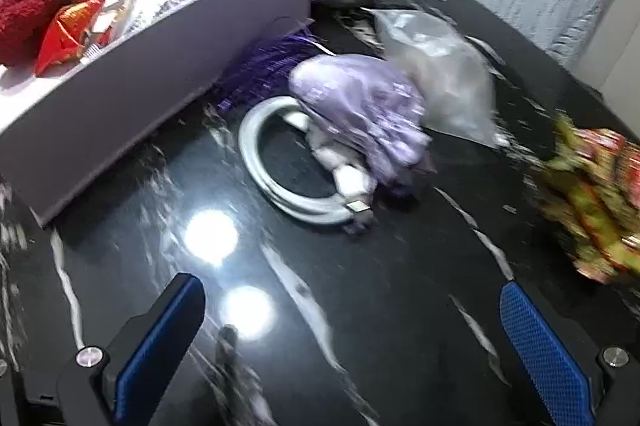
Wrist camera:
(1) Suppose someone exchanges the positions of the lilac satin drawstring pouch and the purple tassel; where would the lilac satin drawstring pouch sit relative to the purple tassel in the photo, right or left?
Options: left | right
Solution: left
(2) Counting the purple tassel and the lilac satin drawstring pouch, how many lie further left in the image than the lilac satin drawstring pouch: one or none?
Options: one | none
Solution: one
